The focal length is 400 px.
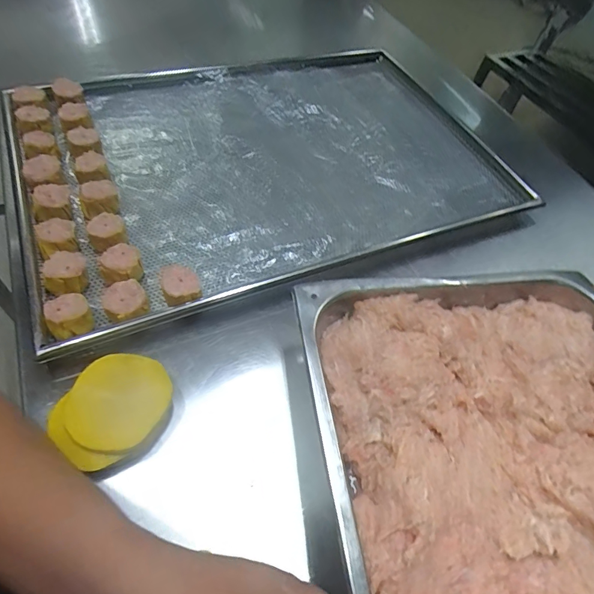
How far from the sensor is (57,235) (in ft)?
1.313

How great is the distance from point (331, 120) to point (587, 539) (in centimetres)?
57.7

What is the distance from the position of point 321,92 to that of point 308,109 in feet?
0.144

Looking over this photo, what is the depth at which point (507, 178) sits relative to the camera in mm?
592

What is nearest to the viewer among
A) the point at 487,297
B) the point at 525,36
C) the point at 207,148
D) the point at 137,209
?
the point at 487,297

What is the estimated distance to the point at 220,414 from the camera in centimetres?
38.2

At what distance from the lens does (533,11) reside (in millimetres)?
1193

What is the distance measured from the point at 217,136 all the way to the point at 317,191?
0.556 ft

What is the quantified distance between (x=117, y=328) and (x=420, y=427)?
0.272m

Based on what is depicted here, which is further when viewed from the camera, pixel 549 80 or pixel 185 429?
pixel 549 80

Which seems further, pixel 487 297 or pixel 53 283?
pixel 487 297

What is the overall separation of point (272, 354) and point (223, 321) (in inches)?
2.54

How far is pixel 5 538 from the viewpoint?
21.2cm

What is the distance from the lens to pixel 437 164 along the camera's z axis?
1.977 feet

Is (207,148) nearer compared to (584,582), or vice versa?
(584,582)

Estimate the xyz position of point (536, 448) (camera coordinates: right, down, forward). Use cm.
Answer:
(19.6, 12.4, 33.1)

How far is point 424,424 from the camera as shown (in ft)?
1.071

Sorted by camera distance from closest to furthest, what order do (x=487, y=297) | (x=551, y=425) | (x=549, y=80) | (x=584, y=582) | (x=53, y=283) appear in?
(x=584, y=582) < (x=551, y=425) < (x=53, y=283) < (x=487, y=297) < (x=549, y=80)

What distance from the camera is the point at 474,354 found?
0.367 metres

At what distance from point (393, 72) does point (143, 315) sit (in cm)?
65.7

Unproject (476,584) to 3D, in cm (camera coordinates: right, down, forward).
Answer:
(12.3, 19.6, 27.8)

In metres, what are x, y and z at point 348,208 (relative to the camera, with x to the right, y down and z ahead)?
(0.065, -0.113, 0.510)

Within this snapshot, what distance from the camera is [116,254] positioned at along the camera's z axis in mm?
398
